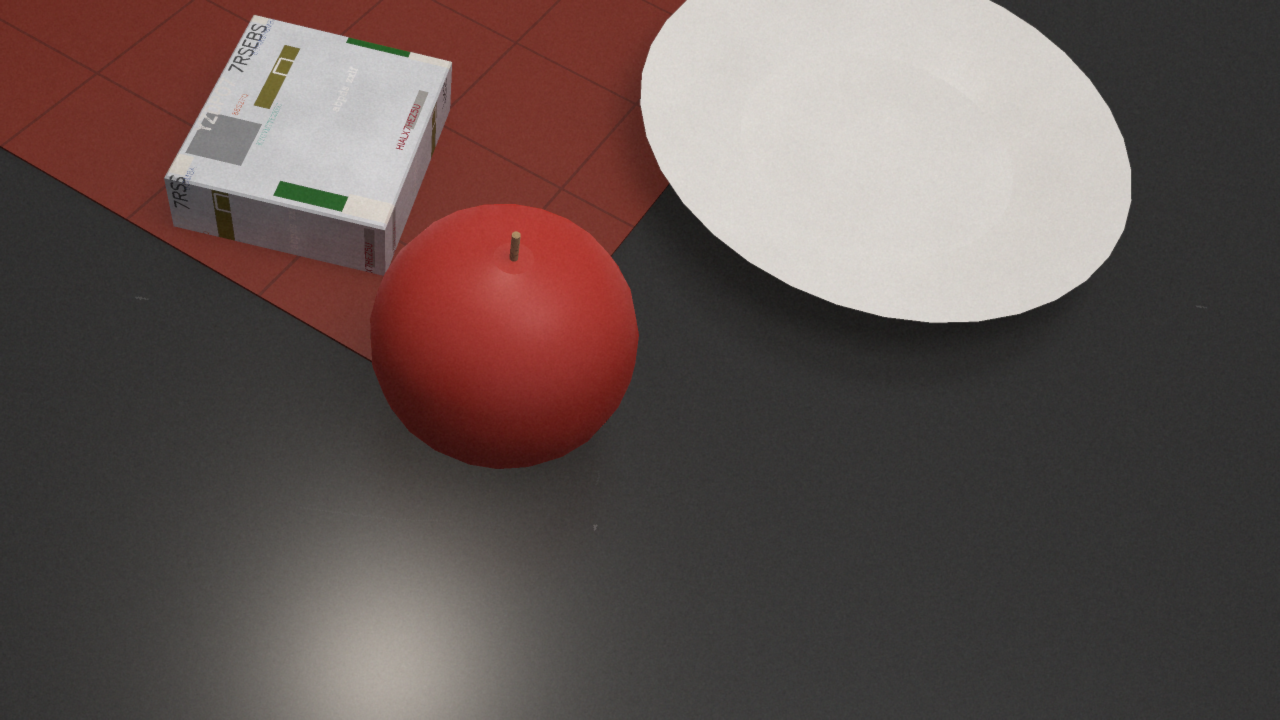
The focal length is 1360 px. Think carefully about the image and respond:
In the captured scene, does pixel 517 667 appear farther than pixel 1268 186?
No

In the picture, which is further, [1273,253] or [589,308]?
[1273,253]

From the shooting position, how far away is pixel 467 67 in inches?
21.12

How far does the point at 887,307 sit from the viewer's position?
47.2 cm

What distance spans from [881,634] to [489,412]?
0.464ft

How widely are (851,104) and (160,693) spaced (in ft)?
1.120

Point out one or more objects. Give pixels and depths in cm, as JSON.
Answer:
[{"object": "box", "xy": [312, 145], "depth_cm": 46.6}]

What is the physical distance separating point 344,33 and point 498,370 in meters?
0.221

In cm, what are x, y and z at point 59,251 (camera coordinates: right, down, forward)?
(-19.6, -3.7, 45.8)

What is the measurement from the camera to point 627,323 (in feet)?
1.321

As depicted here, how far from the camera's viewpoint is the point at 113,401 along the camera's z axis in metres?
0.428

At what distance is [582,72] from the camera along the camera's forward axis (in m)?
0.544

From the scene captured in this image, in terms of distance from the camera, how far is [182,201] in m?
0.457

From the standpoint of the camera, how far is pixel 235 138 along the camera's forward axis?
46.3 cm

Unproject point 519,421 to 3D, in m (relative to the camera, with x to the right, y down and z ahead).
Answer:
(-0.034, 0.017, 0.385)

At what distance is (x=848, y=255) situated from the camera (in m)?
0.498

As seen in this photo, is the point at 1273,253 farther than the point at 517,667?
Yes

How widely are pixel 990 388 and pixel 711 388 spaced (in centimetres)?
10.2
